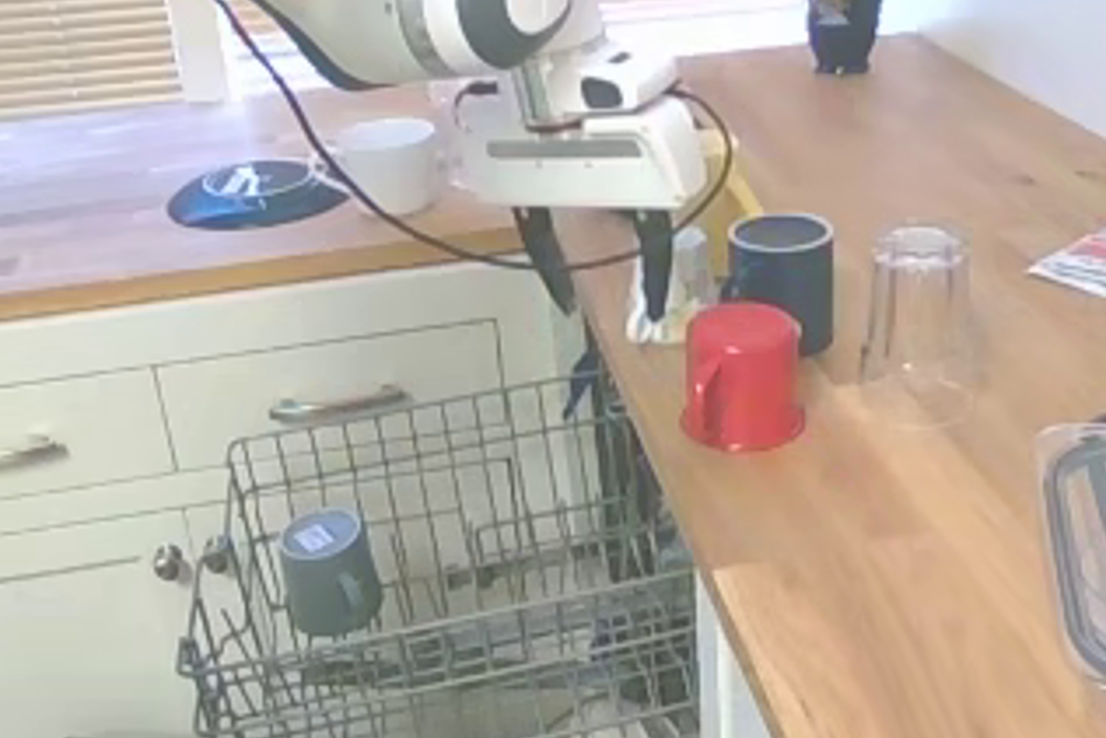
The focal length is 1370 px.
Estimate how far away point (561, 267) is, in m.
1.08
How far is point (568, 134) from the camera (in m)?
0.99
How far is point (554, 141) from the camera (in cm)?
100.4
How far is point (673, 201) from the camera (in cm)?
96.9
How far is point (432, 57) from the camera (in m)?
0.87
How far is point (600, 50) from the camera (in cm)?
96.6
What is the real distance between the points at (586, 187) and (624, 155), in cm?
4.7
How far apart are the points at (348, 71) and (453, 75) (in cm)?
7.8
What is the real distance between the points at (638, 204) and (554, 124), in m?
0.08
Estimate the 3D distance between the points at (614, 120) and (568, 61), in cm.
5.2
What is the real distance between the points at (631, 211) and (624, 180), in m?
0.03
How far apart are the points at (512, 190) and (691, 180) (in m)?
0.15
